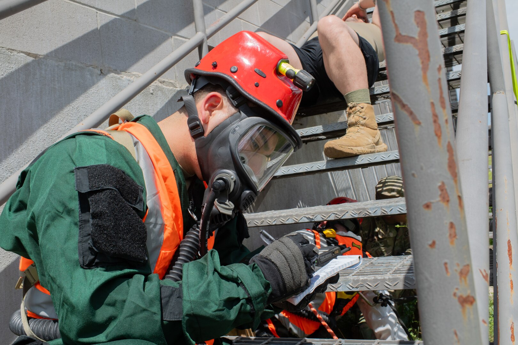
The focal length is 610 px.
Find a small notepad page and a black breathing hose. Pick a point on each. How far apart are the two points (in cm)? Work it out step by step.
Small notepad page: pixel (328, 273), depth ≈ 121.6 cm
Black breathing hose: pixel (195, 236), depth ≈ 122.5 cm
Offset across the image ≈ 27.7 cm
Depth offset = 122.5 - 121.6 = 0.9 cm
Distance = √(offset across the image² + depth offset²) = √(27.7² + 0.9²) = 27.7 cm
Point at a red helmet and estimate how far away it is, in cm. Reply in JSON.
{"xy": [253, 75], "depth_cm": 130.3}
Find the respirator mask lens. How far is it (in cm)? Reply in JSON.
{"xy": [263, 153], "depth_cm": 134.0}
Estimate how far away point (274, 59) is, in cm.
134.3
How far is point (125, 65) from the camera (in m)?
1.803
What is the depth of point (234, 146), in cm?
124.3
